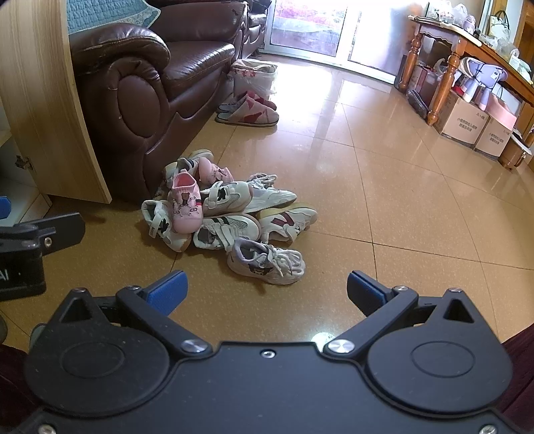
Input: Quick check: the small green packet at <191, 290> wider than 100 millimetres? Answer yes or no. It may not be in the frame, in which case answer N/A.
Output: N/A
